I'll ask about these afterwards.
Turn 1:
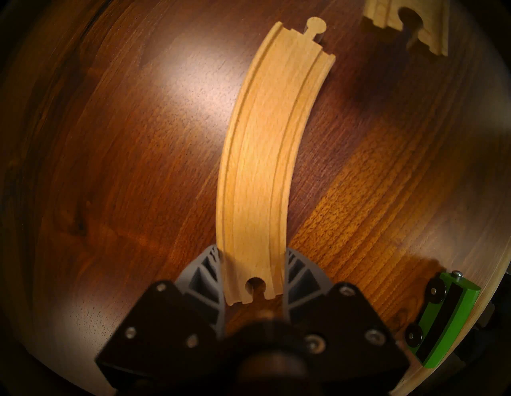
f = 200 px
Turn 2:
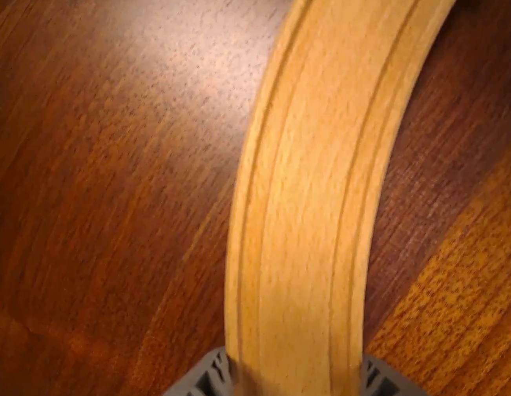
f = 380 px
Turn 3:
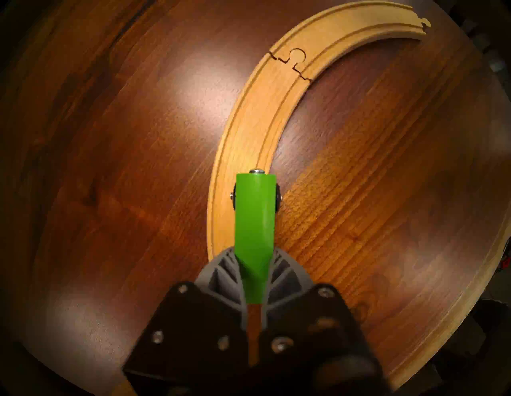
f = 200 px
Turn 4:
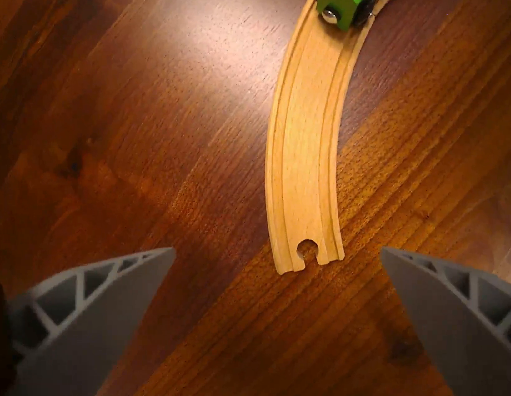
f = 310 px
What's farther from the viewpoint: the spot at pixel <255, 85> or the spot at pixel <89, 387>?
The spot at pixel <255, 85>.
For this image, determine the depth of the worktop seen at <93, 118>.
I'd estimate 18.9 cm.
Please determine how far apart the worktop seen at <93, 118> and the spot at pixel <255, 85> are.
Best guess: 10.7 cm.
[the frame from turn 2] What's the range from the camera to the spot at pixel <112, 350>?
Looks like 12.2 cm.
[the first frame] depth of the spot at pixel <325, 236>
Approximately 12.1 cm.
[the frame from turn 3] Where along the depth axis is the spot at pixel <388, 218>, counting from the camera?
Somewhere near 14.7 cm.
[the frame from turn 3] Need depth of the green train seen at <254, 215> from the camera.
Close to 11.4 cm.
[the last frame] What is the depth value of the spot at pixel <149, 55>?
About 18.2 cm.
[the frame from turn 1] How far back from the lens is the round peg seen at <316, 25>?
Maybe 9.4 cm.
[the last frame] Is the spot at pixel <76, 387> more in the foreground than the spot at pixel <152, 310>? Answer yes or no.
Yes
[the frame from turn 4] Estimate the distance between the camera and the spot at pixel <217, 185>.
Around 18.5 cm.
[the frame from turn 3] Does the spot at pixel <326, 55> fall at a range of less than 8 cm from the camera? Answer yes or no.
No
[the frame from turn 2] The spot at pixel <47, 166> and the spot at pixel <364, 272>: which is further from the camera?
The spot at pixel <47, 166>, I'd say.
